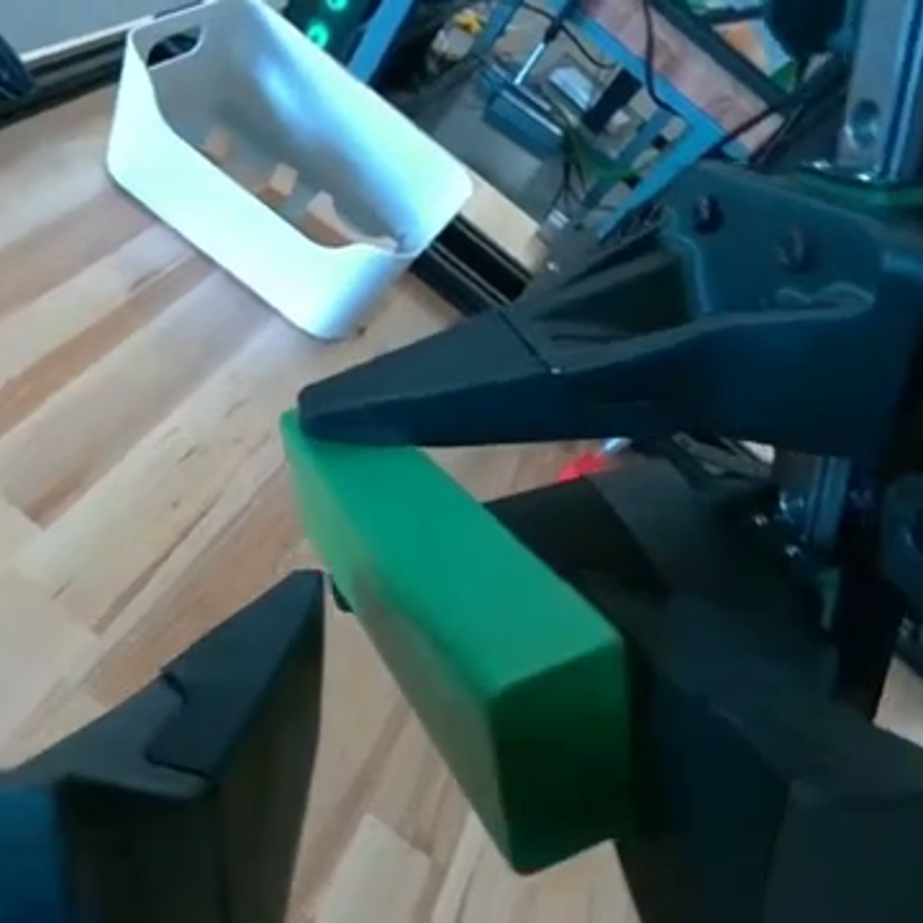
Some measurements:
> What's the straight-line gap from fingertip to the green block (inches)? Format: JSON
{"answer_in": 1}
